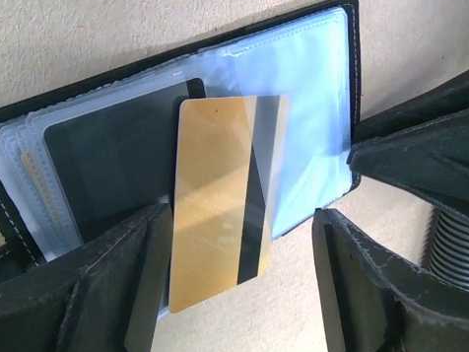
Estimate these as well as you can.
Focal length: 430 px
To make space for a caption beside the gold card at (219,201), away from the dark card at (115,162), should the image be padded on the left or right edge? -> Right
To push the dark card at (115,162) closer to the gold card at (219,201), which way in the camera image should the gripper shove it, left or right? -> Right
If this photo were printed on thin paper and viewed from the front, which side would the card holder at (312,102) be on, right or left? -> Right
